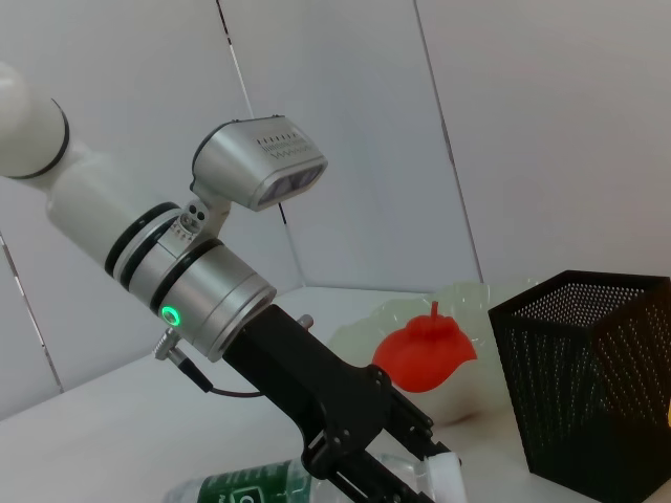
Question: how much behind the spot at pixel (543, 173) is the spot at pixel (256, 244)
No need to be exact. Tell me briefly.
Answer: Around 40 centimetres, I think.

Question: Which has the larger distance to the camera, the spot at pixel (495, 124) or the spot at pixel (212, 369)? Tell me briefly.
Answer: The spot at pixel (212, 369) is further away.

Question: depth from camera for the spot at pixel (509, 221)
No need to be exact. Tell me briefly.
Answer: 69 centimetres, roughly.

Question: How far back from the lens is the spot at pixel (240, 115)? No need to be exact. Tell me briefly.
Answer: About 101 centimetres.

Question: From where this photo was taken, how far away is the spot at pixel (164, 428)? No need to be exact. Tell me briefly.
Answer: 64 centimetres from the camera.

